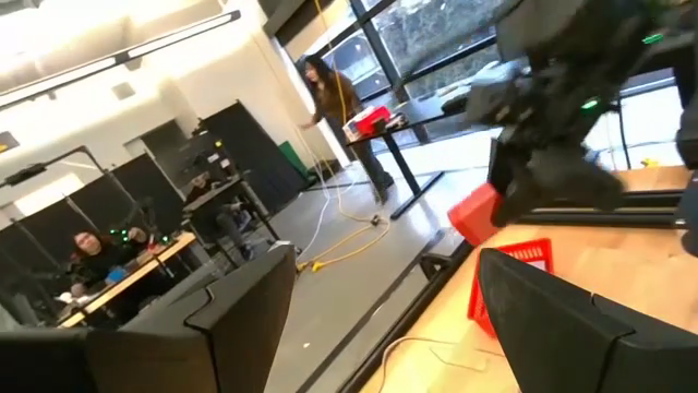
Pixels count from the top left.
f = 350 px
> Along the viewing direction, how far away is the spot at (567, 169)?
I'd say 25 cm.
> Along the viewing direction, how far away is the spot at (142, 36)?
I'd say 398 cm.
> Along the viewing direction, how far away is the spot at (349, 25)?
I'd say 410 cm.
